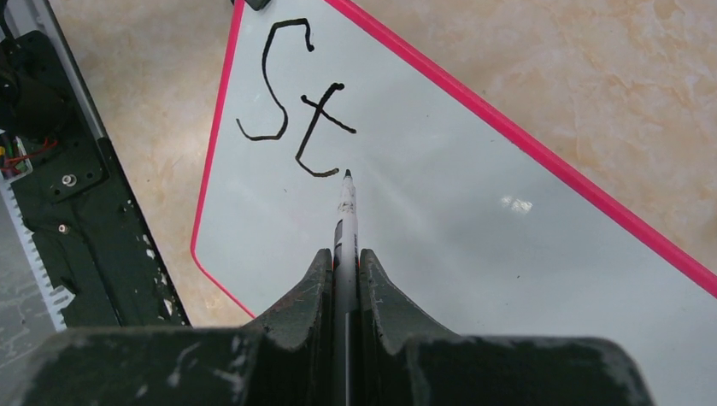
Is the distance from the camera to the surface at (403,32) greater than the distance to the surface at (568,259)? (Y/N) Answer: Y.
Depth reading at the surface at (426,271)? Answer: Roughly 0.223 m from the viewpoint.
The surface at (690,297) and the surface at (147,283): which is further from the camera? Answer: The farther one is the surface at (147,283).
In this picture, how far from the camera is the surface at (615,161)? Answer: Roughly 0.387 m from the viewpoint.
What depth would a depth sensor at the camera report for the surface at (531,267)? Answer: That's 0.187 m.
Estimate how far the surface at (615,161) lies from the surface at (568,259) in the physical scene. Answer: Roughly 0.283 m.
